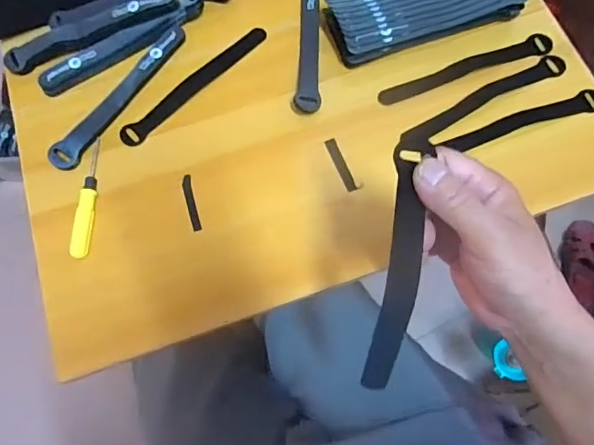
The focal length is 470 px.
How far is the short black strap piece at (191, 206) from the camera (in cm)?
47.0
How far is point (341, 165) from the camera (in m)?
0.473
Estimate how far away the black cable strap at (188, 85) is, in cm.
50.9
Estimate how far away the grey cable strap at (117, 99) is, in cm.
49.9
